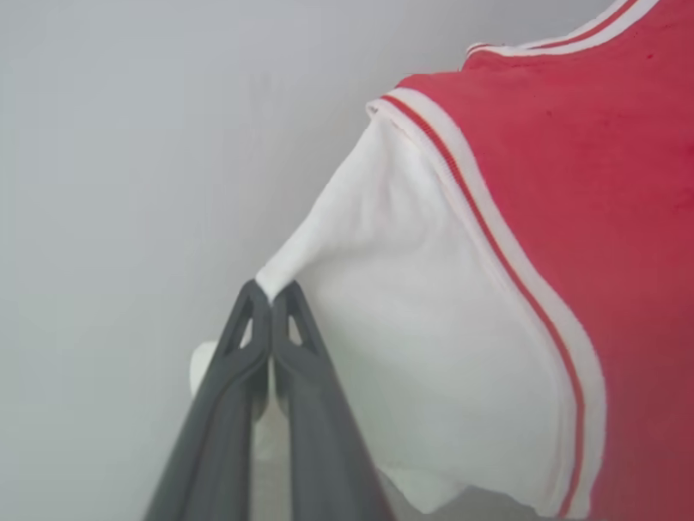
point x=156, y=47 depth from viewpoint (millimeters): 301
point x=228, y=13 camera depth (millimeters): 314
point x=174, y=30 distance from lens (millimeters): 302
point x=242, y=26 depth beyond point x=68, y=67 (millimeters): 44
